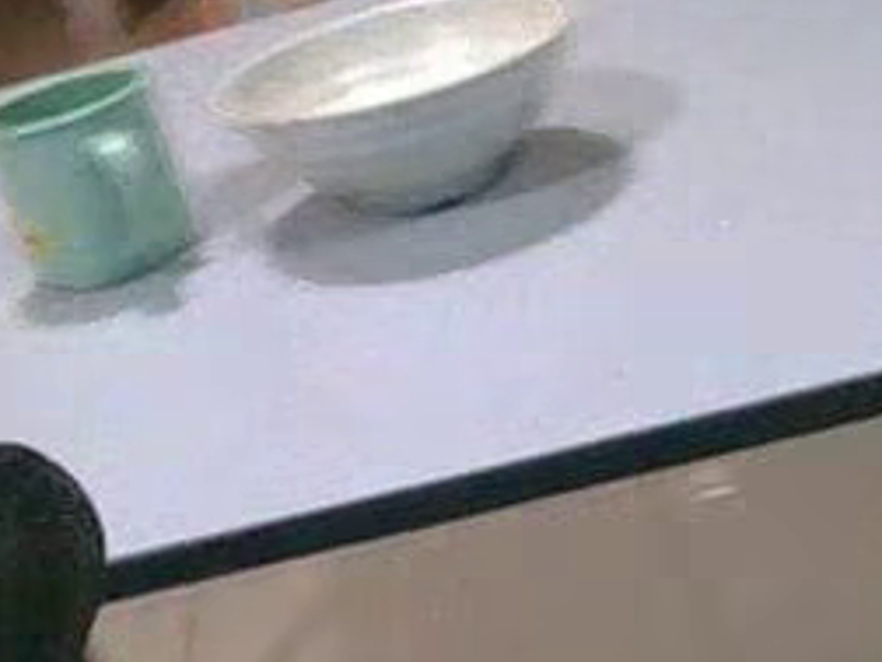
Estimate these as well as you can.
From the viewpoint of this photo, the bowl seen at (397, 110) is 54 cm away.
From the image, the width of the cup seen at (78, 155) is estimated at 7 cm.
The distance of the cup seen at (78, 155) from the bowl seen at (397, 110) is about 14 cm.
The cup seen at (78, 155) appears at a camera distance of 58 cm.
